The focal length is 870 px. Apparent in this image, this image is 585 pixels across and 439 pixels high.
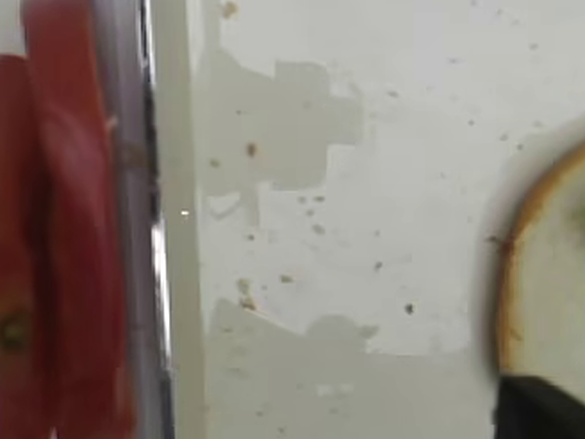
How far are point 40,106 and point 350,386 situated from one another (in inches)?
4.74

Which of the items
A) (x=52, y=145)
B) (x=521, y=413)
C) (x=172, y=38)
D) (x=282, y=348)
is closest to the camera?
(x=521, y=413)

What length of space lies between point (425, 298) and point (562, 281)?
0.108 feet

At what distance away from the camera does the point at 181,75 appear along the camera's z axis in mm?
203

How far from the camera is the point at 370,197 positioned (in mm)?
218

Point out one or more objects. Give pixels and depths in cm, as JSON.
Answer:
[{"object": "tomato slices", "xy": [45, 248], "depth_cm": 15.6}]

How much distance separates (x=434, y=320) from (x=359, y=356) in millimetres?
21

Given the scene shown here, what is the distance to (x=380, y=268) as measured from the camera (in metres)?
0.223

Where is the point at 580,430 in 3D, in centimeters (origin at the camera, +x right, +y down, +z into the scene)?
(3.2, 2.4, 10.1)

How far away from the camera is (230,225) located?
0.215 m

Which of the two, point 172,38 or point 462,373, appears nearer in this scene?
point 172,38

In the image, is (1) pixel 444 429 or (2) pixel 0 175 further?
(1) pixel 444 429

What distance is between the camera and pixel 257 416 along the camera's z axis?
23.0 cm

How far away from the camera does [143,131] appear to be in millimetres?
205

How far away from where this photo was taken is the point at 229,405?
0.229 m

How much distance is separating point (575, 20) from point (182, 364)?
4.95 inches

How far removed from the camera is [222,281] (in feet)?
0.717

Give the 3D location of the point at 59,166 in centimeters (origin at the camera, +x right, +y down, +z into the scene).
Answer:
(-4.0, -0.9, 14.8)
